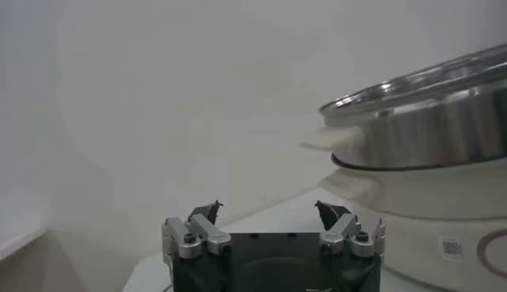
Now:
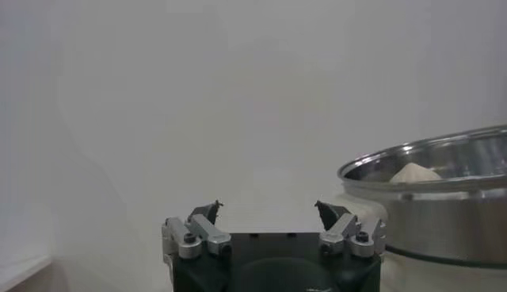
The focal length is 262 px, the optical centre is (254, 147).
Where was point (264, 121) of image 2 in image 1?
[245, 75]
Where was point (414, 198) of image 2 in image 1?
[389, 115]
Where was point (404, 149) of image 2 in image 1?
[383, 87]
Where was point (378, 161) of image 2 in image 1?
[358, 100]
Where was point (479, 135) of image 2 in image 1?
[452, 65]
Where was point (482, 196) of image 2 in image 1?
[450, 101]
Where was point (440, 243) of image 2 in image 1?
[414, 152]
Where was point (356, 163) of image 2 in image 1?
[336, 103]
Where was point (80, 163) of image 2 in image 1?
[59, 133]
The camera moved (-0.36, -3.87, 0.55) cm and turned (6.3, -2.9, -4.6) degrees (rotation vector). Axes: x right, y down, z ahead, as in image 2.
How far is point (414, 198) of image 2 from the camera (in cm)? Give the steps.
Same point in image 1: (389, 115)
Lens distortion: small
With the camera's turn undone = (389, 115) rotated by (-6.3, 2.9, 4.6) degrees = (407, 155)
Disparity in y = 155 - 198 = -43 px
Pixels from centre = 155 - 147 = 8 px
Depth = (focal length * move down - pixels from centre * move ahead) / disparity = (262 * (-3.87) - 8 * 0.55) / (-43) = (-1013.94 - 4.4) / (-43) = -1018.34 / (-43) = 23.7 cm
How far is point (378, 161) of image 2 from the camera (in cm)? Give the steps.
Same point in image 1: (358, 100)
Lens distortion: small
With the camera's turn undone = (358, 100) rotated by (-6.3, 2.9, 4.6) degrees = (375, 138)
Disparity in y = 138 - 161 = -23 px
Pixels from centre = 138 - 147 = -9 px
Depth = (focal length * move down - pixels from centre * move ahead) / disparity = (262 * (-3.87) - (-9) * 0.55) / (-23) = (-1013.94 - (-4.95)) / (-23) = -1008.99 / (-23) = 43.9 cm
